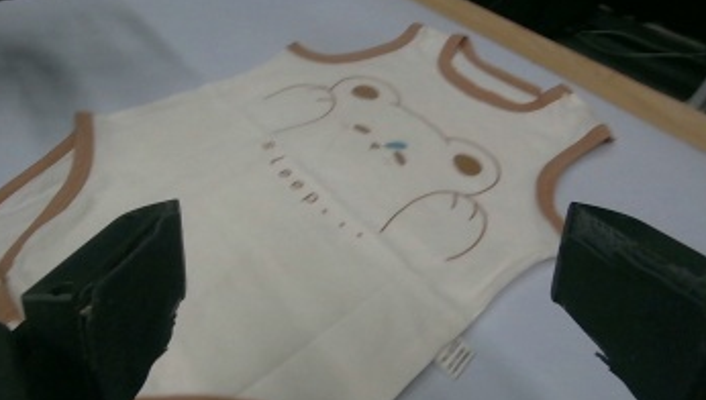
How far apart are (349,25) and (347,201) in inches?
9.87

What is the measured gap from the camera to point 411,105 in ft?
1.225

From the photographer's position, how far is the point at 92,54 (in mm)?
390

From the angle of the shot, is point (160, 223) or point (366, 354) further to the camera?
point (366, 354)

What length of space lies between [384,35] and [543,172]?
221mm

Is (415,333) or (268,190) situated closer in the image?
(415,333)

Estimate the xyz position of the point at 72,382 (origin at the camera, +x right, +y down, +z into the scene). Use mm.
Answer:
(-40, 26, 60)

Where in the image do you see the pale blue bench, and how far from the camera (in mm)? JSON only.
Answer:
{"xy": [96, 47], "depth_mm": 398}

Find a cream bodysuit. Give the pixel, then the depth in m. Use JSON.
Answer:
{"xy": [300, 252], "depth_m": 0.262}

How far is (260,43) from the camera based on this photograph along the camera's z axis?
1.398ft

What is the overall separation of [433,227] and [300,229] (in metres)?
0.084

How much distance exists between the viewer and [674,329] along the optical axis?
69 mm

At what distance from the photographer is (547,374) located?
0.742 ft

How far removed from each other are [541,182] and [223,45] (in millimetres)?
306

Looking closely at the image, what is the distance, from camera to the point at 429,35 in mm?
457

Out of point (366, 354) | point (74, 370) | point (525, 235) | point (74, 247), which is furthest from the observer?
point (525, 235)

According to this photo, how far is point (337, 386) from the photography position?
0.210 m

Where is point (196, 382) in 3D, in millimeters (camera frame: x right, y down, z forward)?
(-74, 87, 205)

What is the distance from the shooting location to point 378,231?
0.912ft
